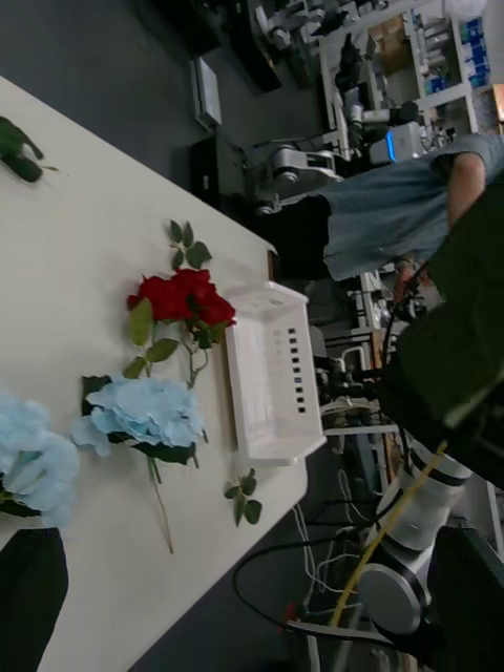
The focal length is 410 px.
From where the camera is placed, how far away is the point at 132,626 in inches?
20.80

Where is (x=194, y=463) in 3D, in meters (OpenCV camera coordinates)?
(-0.092, 0.213, 0.687)

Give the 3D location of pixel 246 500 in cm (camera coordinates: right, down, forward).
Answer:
(-0.7, 33.6, 84.1)

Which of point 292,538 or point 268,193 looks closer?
point 268,193

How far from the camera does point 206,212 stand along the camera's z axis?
2.898ft

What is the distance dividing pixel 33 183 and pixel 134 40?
209.2 cm

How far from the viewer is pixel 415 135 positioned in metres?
2.10

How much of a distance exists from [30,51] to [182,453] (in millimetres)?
1700

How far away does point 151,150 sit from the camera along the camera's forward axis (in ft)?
6.78

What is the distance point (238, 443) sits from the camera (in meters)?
0.81

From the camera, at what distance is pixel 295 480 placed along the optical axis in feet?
3.62

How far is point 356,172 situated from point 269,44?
2158 millimetres

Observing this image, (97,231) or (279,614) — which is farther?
(279,614)

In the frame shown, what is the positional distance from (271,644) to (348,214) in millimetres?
2365

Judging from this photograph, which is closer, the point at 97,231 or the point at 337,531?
the point at 97,231

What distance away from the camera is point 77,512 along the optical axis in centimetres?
47.9

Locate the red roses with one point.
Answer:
(182, 299)

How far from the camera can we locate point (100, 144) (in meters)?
0.61
